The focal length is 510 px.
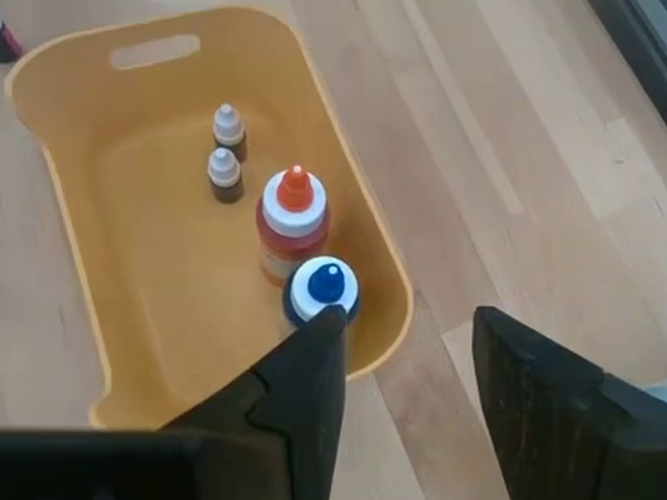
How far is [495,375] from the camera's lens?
9.1 centimetres

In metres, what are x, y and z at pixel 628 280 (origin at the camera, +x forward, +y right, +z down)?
(0.331, 0.200, 0.021)

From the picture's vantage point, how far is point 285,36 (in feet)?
0.915

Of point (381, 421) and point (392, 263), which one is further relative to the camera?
point (381, 421)

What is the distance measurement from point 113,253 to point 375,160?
172 millimetres

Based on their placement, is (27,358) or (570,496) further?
(27,358)

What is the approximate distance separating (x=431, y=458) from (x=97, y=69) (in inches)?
10.94

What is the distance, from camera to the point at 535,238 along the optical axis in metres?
0.335

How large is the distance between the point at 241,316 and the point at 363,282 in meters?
0.077

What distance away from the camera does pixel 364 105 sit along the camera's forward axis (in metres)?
0.356

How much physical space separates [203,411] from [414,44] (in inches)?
14.41

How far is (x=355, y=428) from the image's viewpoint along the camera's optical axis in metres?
0.284

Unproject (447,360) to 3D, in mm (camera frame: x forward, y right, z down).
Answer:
(302, 69, 66)

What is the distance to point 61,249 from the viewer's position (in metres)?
0.302

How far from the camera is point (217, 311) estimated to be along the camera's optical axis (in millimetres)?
297

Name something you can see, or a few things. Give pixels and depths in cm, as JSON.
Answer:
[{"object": "orange-capped bottle", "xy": [291, 216], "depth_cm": 22.0}]

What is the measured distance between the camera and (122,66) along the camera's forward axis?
0.282 metres
